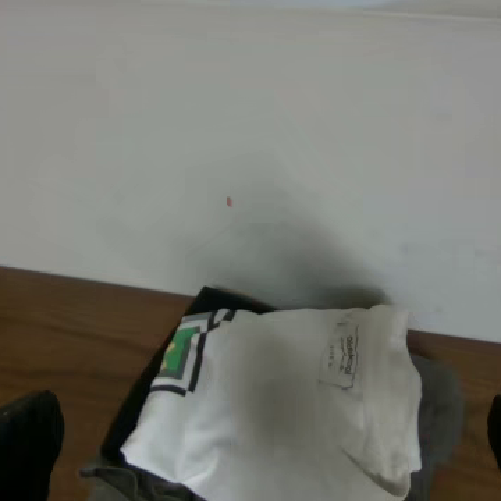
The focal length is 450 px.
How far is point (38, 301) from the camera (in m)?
0.57
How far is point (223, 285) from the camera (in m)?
0.55
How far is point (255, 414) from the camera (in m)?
0.35
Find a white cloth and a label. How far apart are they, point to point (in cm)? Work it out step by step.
White cloth: at (279, 423), depth ~ 34.7 cm
Label: at (340, 354), depth ~ 38.0 cm
Difference across the image ~ 6.9 cm
Depth difference = 38.0 - 34.7 = 3.3 cm
Straight-line distance = sqrt(difference across the image**2 + depth difference**2) = sqrt(6.9**2 + 3.3**2) = 7.6 cm
